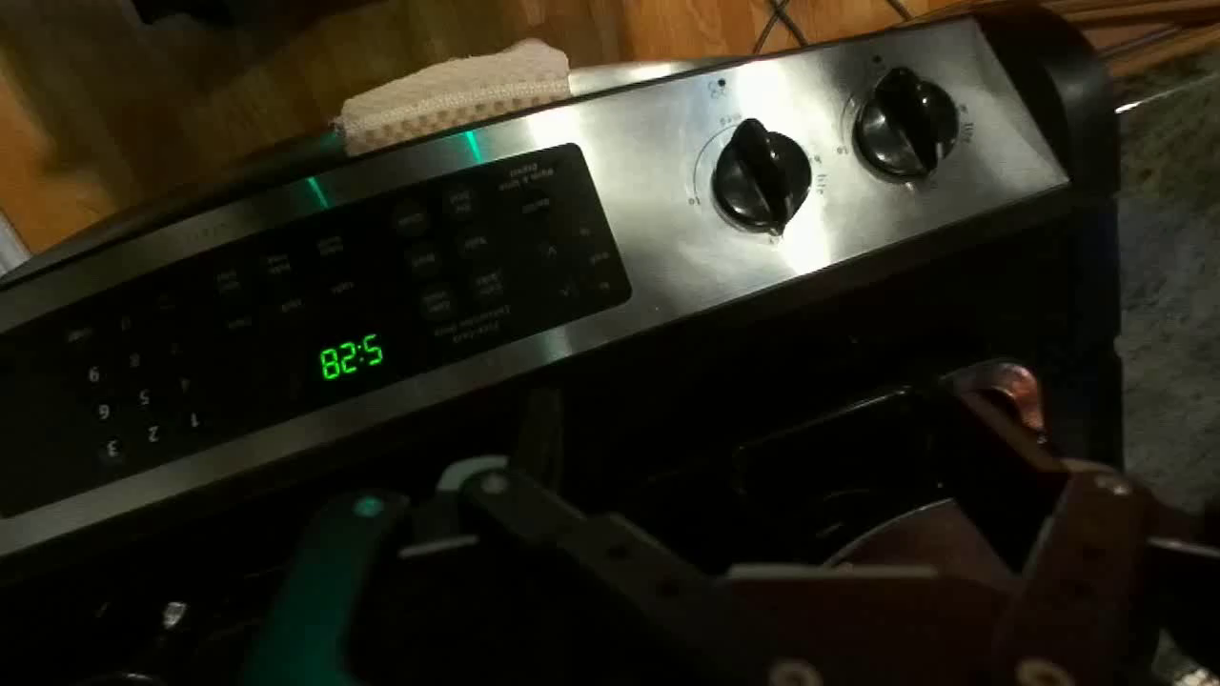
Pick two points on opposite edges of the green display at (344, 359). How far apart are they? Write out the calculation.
Physical size ≈ 2.9 cm
Edges: (322, 366), (381, 348)
Size in pixels = sqrt((381 - 322)^2 + (366 - 348)^2) = 62 px
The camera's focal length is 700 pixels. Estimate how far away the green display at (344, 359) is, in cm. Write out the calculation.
Distance from the camera = focal length * physical size / size in pixels = 700 * 2.9 / 62 = 32.7 cm
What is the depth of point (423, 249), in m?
0.334
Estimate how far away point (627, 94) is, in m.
0.342
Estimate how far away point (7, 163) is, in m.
1.054
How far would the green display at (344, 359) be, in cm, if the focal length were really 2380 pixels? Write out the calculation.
Distance from the camera = focal length * physical size / size in pixels = 2380 * 2.9 / 62 = 111.3 cm
